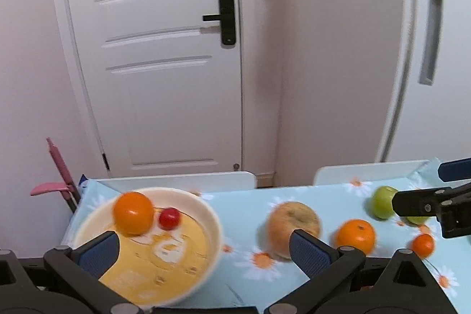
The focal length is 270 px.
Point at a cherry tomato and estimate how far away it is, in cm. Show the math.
Position in the image: (168, 220)
Edges: (169, 207), (169, 230)
Apparent size = 230 - 207 = 23 px
Actual size ≈ 3.2 cm
Distance from the camera = focal length · actual size / apparent size = 270 · 3.2 / 23 = 37.6 cm
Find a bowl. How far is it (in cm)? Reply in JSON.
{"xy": [184, 201], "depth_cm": 39.2}
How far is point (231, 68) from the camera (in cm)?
115.2
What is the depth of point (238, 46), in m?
1.091
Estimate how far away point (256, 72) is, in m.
1.160
